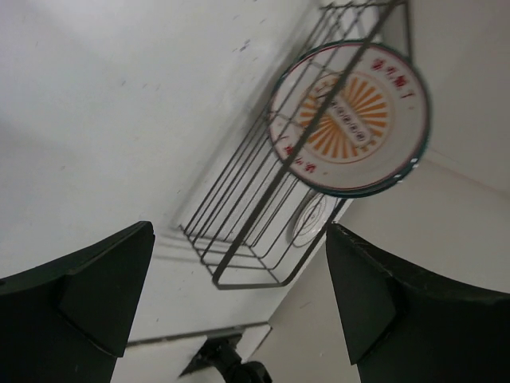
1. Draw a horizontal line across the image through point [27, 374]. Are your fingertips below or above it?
Above.
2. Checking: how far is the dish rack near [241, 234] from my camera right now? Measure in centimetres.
35.6 cm.
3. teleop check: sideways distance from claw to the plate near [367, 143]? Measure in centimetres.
15.5 cm right.
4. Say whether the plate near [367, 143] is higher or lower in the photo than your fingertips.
Higher.
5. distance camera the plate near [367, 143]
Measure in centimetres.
39.8 cm.
